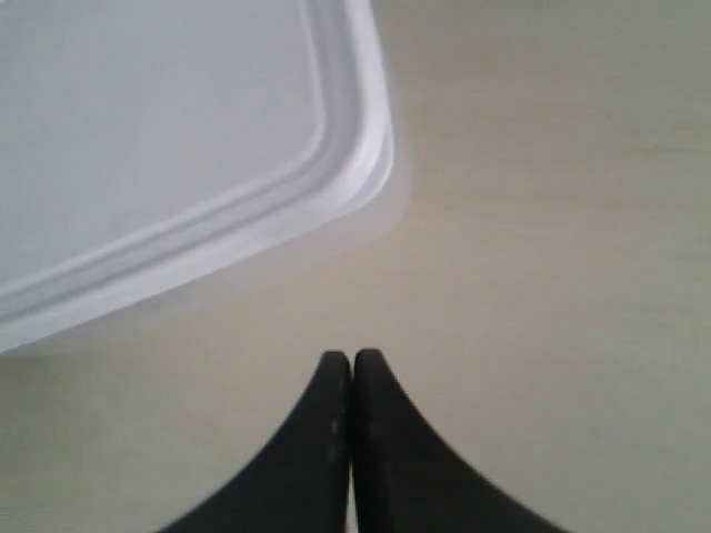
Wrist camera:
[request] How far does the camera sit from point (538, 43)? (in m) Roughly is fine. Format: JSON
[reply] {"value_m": 0.19}
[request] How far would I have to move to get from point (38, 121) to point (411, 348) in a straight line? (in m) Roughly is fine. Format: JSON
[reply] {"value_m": 0.21}
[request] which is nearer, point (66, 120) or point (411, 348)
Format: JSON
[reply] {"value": "point (411, 348)"}
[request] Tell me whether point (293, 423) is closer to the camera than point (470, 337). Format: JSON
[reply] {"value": true}
